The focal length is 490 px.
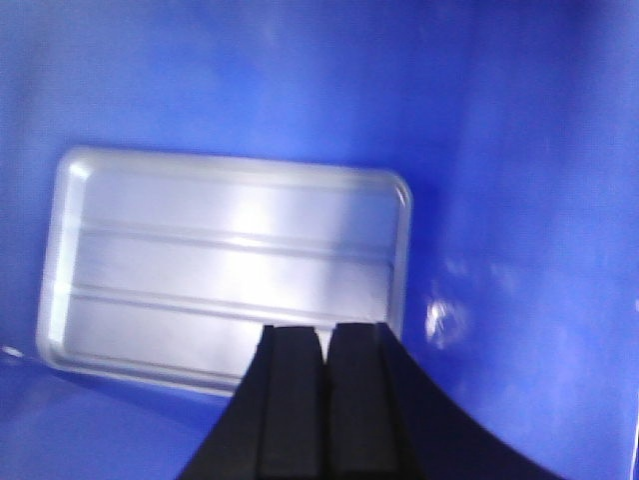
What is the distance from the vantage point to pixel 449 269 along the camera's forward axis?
11.36 inches

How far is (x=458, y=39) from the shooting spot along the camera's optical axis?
30.9 cm

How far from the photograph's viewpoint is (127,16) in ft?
1.09

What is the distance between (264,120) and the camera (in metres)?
0.31

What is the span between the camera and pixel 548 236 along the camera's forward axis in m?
0.28

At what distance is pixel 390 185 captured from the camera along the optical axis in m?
0.30

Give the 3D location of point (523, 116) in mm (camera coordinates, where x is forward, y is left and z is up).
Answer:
(292, -120, 62)

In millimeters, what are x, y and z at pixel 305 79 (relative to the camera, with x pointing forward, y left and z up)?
(307, 9, 88)

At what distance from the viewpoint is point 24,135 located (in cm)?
34.3

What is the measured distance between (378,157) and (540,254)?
10.7 cm

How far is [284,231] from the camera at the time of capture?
302 millimetres

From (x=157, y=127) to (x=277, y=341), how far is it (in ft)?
0.84

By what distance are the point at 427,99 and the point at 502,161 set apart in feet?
0.19

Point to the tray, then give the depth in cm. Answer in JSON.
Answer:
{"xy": [225, 265], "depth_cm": 30.8}

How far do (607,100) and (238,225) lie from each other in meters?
0.23
